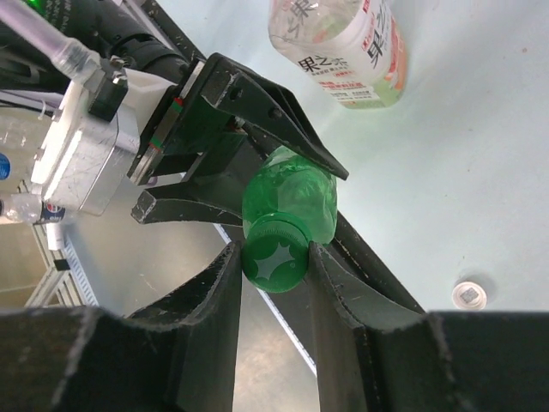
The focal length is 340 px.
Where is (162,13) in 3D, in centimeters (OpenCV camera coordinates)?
(-21.4, -36.0, 61.4)

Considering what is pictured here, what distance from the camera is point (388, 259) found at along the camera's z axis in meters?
0.388

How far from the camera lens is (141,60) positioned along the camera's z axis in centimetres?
20.1

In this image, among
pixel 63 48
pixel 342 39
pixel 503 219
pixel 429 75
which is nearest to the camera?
pixel 63 48

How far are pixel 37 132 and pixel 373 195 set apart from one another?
2.324 ft

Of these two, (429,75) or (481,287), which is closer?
(481,287)

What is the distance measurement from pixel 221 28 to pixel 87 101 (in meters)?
0.480

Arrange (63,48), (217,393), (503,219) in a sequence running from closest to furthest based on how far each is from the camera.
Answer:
(217,393), (63,48), (503,219)

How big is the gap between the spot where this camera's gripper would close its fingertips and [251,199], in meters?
0.046

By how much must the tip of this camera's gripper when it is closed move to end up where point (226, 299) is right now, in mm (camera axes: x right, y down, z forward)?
(-12, 6, -67)

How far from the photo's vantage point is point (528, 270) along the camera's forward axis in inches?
12.49

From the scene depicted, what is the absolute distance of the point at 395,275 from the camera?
38.4 centimetres

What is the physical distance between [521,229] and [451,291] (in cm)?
9.0

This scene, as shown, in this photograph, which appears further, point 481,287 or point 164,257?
point 164,257

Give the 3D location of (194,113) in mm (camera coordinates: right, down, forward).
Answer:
(-45, -50, 179)

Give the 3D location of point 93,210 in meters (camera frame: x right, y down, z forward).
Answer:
(-0.077, 0.001, 0.139)

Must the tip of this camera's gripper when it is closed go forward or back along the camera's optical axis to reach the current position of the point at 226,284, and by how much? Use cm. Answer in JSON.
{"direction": "back", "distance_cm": 5.6}

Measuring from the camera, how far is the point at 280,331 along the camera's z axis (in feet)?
1.495

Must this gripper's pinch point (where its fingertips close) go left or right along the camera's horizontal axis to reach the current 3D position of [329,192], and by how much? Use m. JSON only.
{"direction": "right", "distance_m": 0.032}

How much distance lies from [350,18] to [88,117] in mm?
194

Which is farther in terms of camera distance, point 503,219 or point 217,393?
point 503,219

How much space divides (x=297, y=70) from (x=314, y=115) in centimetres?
7.1

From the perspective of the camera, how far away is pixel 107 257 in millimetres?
669

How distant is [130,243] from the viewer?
632mm

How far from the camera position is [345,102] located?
0.378m

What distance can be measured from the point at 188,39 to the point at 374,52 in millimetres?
415

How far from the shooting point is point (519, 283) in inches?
12.64
